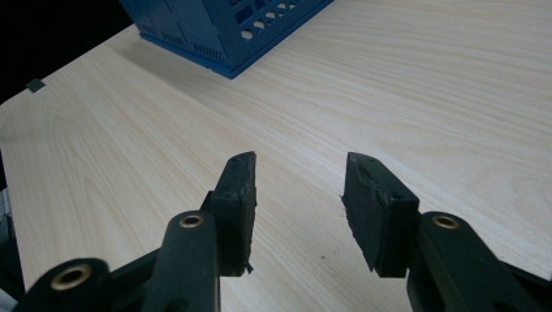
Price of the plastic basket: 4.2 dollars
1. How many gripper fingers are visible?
Two.
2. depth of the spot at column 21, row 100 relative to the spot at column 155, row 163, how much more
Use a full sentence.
Along the optical axis, the spot at column 21, row 100 is offset behind the spot at column 155, row 163 by 16.6 cm.
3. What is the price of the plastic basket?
4.2 dollars.
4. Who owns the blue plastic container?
The photo can't show that.
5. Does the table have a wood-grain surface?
Yes, it does.
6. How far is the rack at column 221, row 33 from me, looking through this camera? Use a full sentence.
Seen from the camera, the rack at column 221, row 33 lies at a depth of 26.9 cm.
